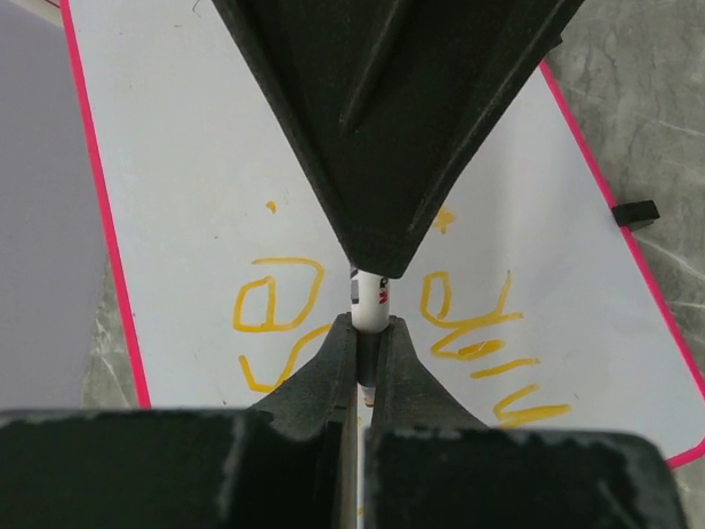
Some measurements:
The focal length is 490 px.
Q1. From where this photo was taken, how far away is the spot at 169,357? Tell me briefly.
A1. Somewhere near 270 mm.

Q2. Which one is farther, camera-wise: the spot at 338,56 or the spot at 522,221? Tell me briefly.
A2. The more distant is the spot at 522,221.

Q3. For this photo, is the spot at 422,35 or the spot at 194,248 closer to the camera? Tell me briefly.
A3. The spot at 422,35 is nearer.

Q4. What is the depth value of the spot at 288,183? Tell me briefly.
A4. Depth: 301 mm.

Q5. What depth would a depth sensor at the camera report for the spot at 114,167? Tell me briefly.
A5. Roughly 305 mm.

